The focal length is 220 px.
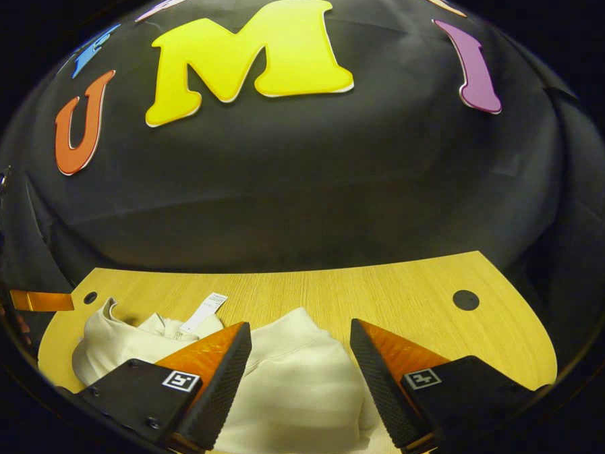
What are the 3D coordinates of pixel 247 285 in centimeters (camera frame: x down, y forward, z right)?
(12.8, 39.8, -10.8)

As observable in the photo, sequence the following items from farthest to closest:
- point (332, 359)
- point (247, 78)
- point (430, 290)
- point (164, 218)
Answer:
point (164, 218)
point (430, 290)
point (247, 78)
point (332, 359)

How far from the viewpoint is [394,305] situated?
309mm

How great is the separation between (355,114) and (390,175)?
0.129m

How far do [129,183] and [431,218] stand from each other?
62.5cm

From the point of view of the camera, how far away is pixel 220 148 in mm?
313

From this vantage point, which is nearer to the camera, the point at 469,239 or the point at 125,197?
the point at 125,197

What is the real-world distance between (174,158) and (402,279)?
0.486 meters

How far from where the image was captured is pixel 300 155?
0.322m

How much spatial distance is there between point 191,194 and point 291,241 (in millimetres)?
211

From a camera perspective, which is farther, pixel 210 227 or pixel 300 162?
pixel 210 227

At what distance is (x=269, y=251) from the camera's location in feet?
1.352

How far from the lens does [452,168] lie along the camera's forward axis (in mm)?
330

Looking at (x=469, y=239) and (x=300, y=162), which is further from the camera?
(x=469, y=239)

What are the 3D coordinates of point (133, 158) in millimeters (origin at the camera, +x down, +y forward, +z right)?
(-160, 311, -334)

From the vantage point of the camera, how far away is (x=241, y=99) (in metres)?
0.274

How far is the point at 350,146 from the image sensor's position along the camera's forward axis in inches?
12.37

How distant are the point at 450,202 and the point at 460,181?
57mm

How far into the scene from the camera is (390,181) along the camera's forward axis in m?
0.344

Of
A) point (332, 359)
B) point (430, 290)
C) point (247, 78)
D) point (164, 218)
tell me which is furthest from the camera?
point (164, 218)

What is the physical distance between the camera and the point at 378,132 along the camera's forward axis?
0.301 metres

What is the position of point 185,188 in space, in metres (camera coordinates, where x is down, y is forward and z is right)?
(-0.081, 0.347, -0.213)

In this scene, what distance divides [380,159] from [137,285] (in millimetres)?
616
